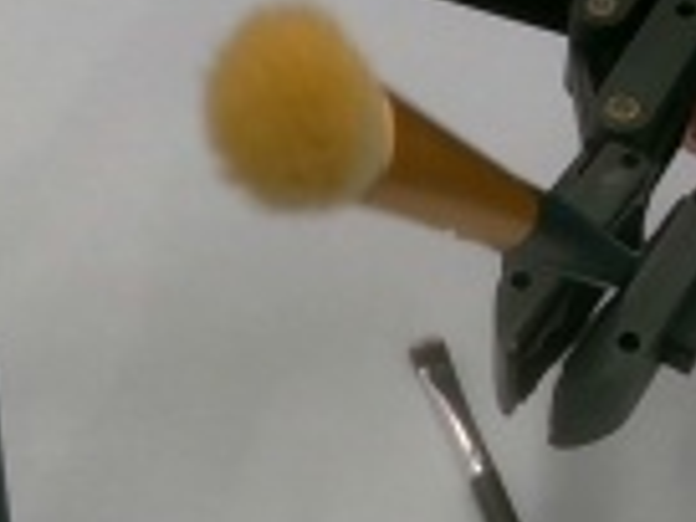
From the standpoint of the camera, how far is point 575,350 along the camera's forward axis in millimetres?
164

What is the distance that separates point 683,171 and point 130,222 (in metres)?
0.213

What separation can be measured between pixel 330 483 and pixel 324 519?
0.037 feet

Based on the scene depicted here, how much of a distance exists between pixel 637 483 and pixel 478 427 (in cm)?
4.5

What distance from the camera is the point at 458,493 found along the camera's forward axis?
275 mm

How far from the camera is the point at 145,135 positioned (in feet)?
1.222

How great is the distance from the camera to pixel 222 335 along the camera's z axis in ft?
0.998

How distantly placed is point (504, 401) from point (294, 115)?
0.114 m

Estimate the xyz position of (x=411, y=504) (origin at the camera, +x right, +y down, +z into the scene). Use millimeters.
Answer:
(16, 60, 269)

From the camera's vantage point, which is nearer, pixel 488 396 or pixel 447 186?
pixel 447 186

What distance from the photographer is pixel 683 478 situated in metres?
0.296

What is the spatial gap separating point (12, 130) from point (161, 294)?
88 mm

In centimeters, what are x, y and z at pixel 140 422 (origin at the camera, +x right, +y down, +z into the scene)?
(-5.1, 4.0, 27.2)

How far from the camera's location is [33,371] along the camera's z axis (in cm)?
27.8

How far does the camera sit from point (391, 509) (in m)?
0.267

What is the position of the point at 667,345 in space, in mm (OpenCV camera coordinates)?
(47, 13, 163)

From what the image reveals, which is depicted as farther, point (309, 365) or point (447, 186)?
point (309, 365)

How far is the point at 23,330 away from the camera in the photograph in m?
0.289

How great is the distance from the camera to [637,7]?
0.189 m

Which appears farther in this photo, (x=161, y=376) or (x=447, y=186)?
(x=161, y=376)
